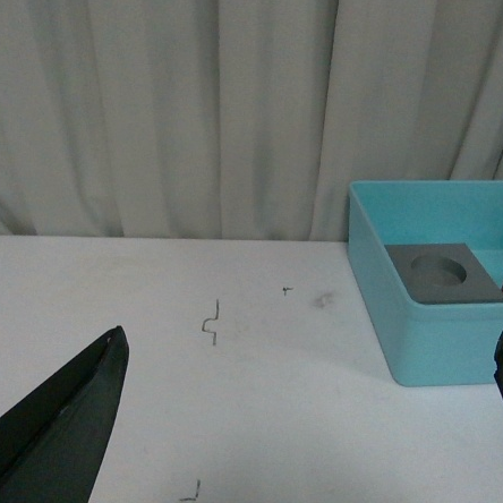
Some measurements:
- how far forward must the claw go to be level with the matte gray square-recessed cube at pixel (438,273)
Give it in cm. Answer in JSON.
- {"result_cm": 28.1}
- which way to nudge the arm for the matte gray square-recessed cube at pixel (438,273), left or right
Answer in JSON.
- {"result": "right"}
